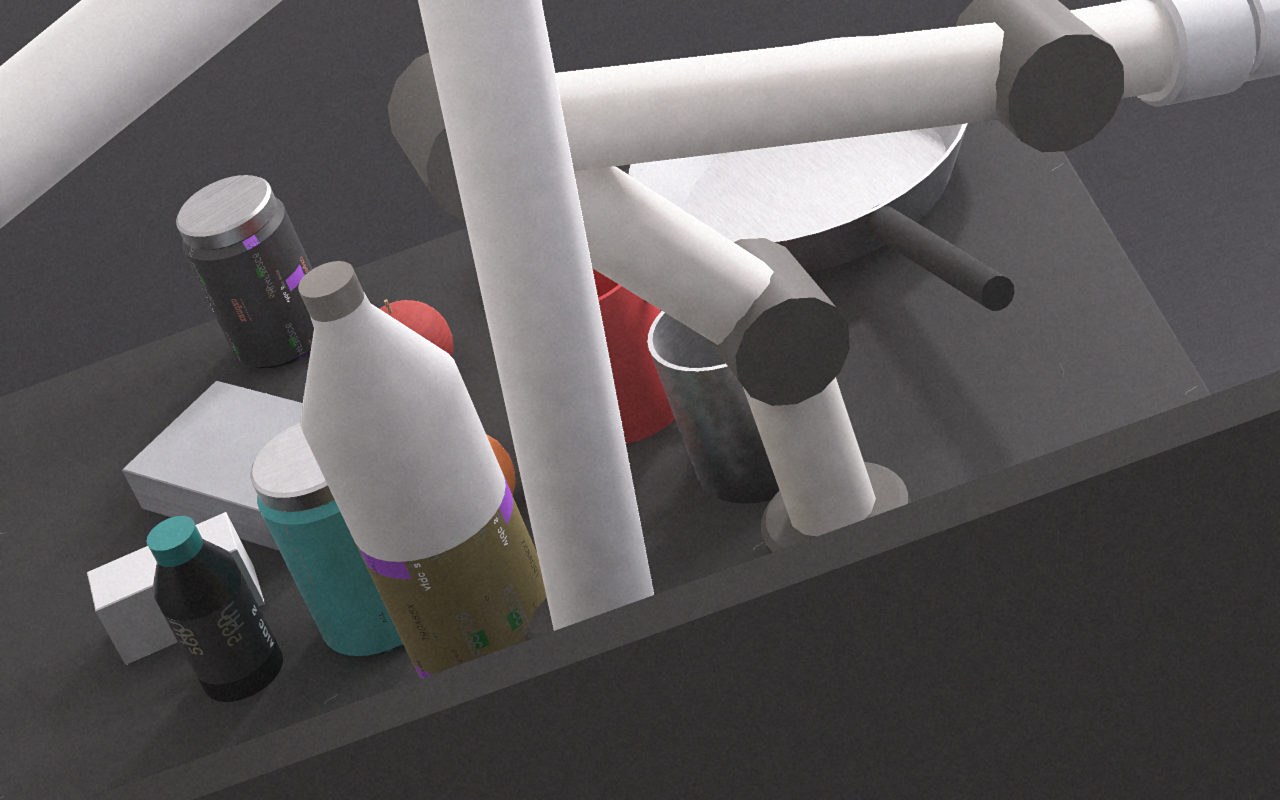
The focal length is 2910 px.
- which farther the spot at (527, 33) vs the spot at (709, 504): the spot at (709, 504)
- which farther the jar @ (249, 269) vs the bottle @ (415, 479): the jar
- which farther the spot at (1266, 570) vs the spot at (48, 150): the spot at (48, 150)
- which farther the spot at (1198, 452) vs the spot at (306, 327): the spot at (306, 327)
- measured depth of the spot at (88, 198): 14 ft
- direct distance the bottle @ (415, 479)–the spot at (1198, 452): 2 ft
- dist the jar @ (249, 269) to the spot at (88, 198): 8 ft
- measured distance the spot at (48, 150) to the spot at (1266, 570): 2 ft
